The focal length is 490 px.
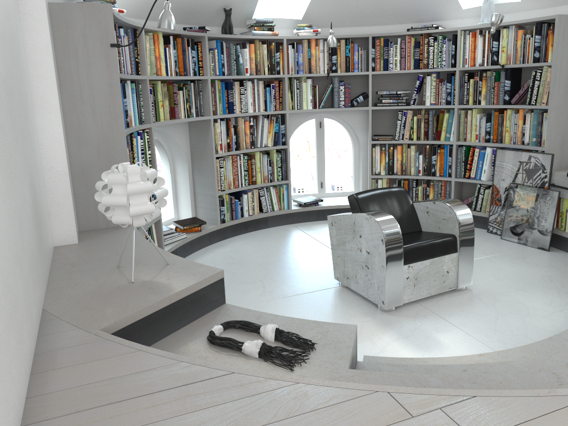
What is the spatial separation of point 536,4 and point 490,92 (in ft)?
2.91

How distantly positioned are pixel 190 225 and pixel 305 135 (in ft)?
90.8

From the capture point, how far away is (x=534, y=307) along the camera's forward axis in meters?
3.37

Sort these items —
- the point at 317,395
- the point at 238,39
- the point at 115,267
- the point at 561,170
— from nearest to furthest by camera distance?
the point at 317,395 < the point at 115,267 < the point at 561,170 < the point at 238,39

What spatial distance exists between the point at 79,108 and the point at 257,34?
2545mm

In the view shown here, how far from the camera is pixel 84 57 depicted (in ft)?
9.59

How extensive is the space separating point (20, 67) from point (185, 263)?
120 centimetres

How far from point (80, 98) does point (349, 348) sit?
2156 millimetres

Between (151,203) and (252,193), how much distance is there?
3152 millimetres

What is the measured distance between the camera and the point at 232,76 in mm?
4926

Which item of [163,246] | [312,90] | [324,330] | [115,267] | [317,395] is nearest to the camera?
[317,395]

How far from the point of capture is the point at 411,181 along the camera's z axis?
5550 millimetres

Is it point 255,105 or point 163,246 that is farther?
point 255,105

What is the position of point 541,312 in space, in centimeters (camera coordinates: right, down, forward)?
(173, 76, 330)

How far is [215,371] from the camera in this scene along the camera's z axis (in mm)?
1503

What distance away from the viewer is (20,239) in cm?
166

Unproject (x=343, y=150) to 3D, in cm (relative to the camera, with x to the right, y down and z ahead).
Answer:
(394, -321, 3276)

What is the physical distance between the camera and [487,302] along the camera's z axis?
11.4ft

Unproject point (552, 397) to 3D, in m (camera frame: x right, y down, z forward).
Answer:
(0.72, 0.54, 1.32)

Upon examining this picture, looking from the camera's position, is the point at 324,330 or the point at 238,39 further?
the point at 238,39

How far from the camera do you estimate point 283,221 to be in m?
5.57

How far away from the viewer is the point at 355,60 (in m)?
5.37

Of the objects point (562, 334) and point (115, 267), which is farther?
point (562, 334)
